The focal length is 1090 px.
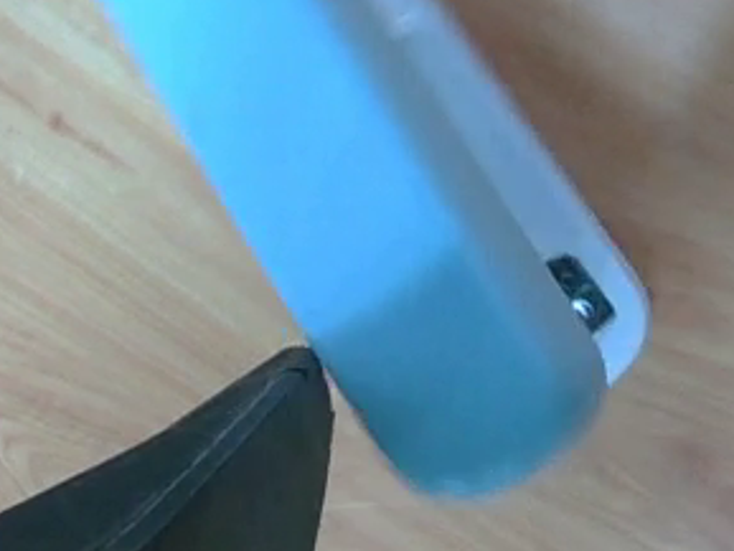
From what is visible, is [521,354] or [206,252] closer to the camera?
[521,354]

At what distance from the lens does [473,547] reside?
0.21m

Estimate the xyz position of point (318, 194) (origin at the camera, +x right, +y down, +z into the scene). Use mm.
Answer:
(-5, -10, 138)

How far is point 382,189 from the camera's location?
0.436 ft

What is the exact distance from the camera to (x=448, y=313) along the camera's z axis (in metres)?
0.13

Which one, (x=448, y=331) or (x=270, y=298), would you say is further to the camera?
(x=270, y=298)

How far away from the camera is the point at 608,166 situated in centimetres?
17.0

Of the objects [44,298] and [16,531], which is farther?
[44,298]

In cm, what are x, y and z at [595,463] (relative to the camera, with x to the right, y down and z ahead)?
(4.1, 3.3, 19.0)

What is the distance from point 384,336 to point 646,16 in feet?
0.21

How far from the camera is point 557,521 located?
19.9cm

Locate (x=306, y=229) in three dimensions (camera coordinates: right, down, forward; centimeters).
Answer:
(-0.7, -0.6, 14.0)

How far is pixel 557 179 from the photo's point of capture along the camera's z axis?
0.17 metres

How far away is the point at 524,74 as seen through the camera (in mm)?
172

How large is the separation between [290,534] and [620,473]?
80 mm

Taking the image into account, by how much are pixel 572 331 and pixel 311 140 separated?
4.0cm

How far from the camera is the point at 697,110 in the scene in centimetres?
16.0

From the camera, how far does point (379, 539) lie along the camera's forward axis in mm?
221

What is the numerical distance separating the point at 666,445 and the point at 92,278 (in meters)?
0.12

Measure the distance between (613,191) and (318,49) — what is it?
59 mm

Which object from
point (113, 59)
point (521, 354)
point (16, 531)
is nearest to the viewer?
point (16, 531)

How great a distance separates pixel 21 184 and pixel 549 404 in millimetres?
143

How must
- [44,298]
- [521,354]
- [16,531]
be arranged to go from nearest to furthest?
[16,531] → [521,354] → [44,298]
